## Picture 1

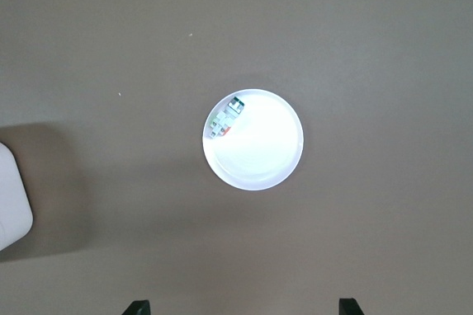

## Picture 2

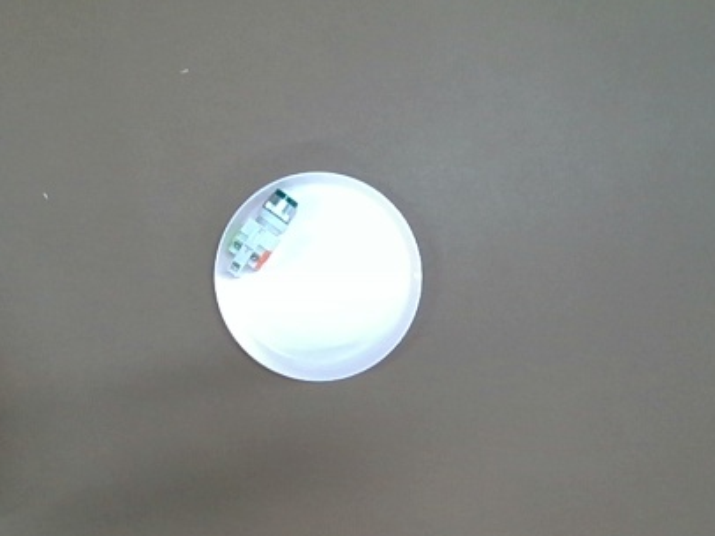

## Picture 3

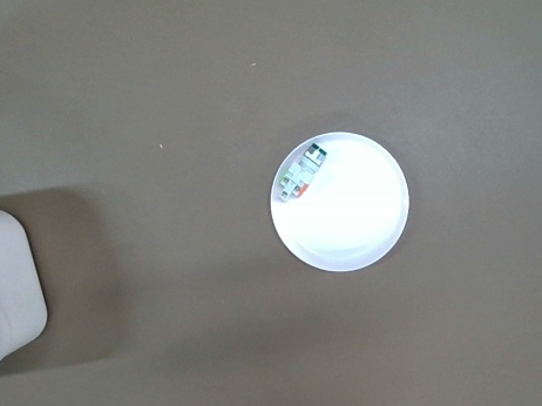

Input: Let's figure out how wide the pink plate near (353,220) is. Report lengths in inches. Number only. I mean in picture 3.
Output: 7
